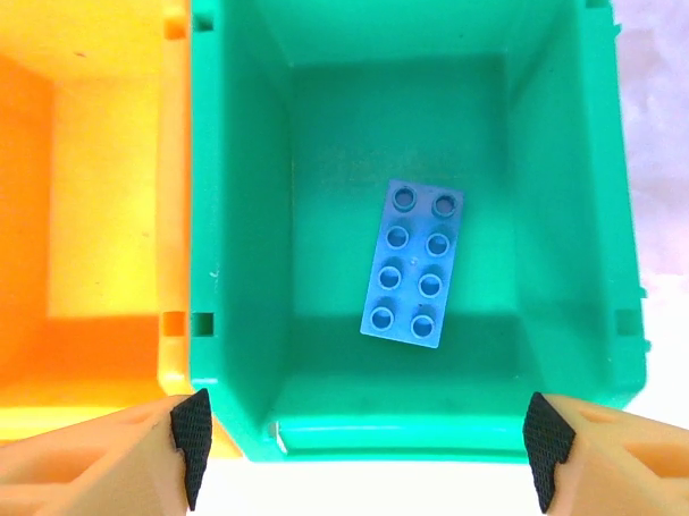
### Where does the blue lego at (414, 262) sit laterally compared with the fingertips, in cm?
Should be 2.0 centimetres right.

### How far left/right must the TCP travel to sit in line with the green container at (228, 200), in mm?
Around 40 millimetres left.

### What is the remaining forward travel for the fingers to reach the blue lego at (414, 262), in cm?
Looks like 9.0 centimetres.

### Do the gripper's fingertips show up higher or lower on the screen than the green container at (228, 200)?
In the image, the gripper's fingertips appear lower than the green container at (228, 200).

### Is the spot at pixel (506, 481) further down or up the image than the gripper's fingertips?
In the image, the spot at pixel (506, 481) appears further down.

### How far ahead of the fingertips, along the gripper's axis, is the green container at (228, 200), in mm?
Looks like 55 millimetres.

